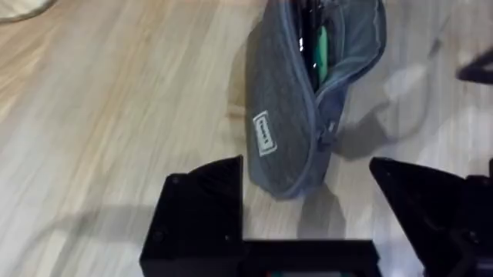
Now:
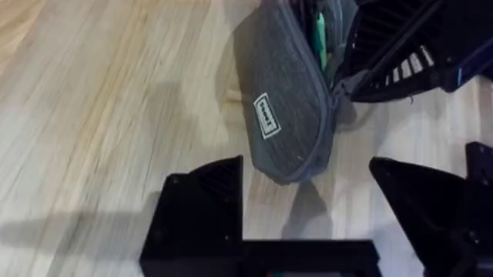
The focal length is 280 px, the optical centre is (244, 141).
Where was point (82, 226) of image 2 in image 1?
[83, 234]
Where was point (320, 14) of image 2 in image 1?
[323, 28]
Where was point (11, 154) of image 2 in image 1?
[24, 166]
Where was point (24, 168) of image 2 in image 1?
[34, 179]
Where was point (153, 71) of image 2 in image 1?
[154, 87]
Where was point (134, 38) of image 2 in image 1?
[137, 57]
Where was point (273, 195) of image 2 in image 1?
[267, 208]
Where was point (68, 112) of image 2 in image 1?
[75, 128]
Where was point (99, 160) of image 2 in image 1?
[101, 172]
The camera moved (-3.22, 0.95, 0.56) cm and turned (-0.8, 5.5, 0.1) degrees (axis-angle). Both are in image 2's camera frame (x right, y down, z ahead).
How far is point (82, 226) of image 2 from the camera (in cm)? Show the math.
Match in image 1: (83, 234)
Lens distortion: small
With the camera's turn undone = (83, 234) rotated by (0.8, -5.5, -0.1) degrees = (46, 236)
Disparity in x = 46 - 82 = -36 px
Pixels from centre = 46 - 244 = -198 px
Depth = (focal length * move right - pixels from centre * move ahead) / disparity = (280 * (-3.22) - (-198) * 0.56) / (-36) = (-901.6 - (-110.88)) / (-36) = -790.72 / (-36) = 22.0 cm
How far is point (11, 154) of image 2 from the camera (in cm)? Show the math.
Match in image 1: (24, 166)
Lens distortion: small
With the camera's turn undone = (24, 166) rotated by (0.8, -5.5, -0.1) degrees = (-23, 164)
Disparity in x = -23 - 11 = -34 px
Pixels from centre = -23 - 244 = -267 px
Depth = (focal length * move right - pixels from centre * move ahead) / disparity = (280 * (-3.22) - (-267) * 0.56) / (-34) = (-901.6 - (-149.52)) / (-34) = -752.08 / (-34) = 22.1 cm
